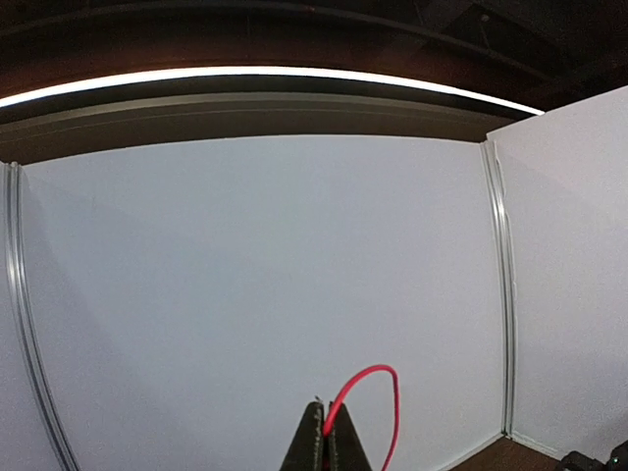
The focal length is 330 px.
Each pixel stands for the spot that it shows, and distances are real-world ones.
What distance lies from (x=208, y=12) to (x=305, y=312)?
225.2cm

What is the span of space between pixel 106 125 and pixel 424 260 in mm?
2648

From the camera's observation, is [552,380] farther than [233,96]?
No

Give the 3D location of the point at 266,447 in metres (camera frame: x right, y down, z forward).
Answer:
(-0.122, 0.440, 0.621)

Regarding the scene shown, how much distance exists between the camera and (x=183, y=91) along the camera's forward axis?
2.21m

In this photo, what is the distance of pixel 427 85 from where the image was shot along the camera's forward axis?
258.2cm

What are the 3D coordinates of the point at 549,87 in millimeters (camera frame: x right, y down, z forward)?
(2538, -1759, 2799)

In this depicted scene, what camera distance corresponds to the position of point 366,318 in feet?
2.38

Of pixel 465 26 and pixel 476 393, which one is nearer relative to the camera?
pixel 476 393

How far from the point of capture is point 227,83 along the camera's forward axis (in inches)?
89.45

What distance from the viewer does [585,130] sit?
58.6cm

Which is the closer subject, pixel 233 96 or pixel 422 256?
pixel 422 256

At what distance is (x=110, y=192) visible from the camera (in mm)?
543

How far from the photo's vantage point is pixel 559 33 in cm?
216.1

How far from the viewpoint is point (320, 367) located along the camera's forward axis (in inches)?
26.73

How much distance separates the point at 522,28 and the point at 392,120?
5.530ft

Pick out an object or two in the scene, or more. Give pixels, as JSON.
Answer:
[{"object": "red cable", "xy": [347, 389]}]

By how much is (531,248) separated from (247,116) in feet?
7.96
